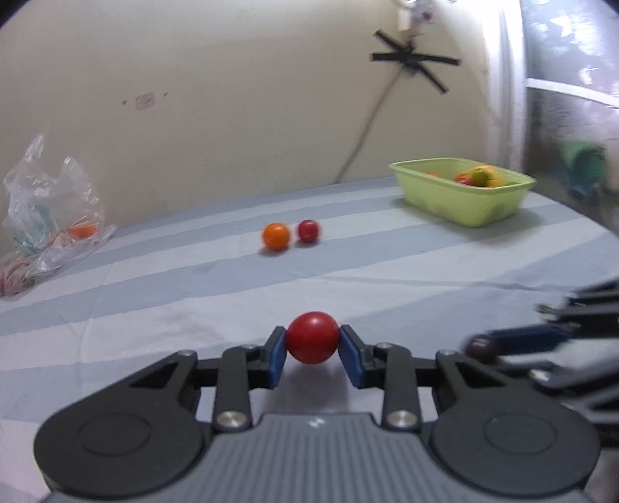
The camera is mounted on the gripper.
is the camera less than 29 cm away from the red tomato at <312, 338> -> Yes
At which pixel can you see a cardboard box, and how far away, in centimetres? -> Cardboard box not found
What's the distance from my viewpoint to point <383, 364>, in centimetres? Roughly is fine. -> 10 cm
